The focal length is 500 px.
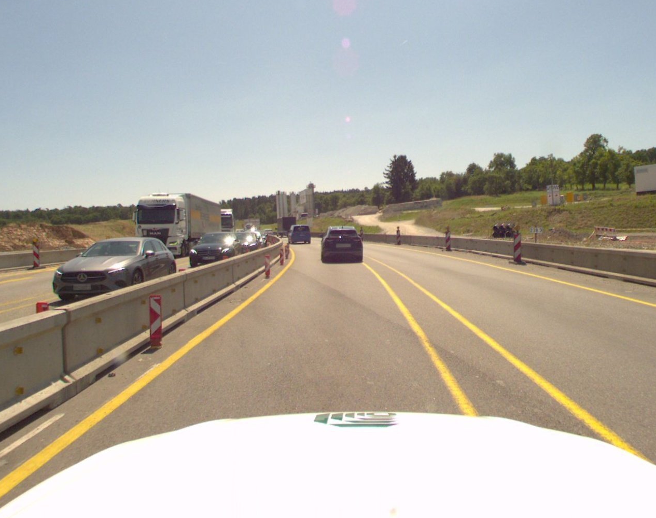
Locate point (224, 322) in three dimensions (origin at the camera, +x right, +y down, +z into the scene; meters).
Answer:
(-1.69, 1.02, 8.52)

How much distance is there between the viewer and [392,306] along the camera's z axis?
31.4ft

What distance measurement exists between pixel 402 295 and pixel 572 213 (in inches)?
2064

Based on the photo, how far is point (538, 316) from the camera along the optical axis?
8.13m

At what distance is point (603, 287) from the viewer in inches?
456

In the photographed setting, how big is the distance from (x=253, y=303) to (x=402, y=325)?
12.7ft

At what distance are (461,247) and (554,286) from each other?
17090mm

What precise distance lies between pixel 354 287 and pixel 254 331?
5501mm

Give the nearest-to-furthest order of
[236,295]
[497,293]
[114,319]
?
[114,319]
[497,293]
[236,295]

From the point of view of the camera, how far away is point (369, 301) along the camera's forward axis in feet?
34.5

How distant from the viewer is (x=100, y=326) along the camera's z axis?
570cm

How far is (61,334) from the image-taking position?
4896mm

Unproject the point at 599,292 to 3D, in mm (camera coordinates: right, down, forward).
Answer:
(5878, 704, 10691)

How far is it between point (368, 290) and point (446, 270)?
5615mm

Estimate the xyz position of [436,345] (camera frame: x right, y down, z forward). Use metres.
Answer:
(1.40, 1.08, 6.44)

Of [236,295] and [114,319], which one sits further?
[236,295]

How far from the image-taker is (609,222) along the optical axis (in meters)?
50.8

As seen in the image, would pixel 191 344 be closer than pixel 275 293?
Yes

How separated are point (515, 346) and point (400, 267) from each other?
12276 mm

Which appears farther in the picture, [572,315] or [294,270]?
[294,270]

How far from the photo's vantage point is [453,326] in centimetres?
746

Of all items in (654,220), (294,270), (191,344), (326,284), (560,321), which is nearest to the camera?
(191,344)

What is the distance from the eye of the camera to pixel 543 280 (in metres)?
13.4
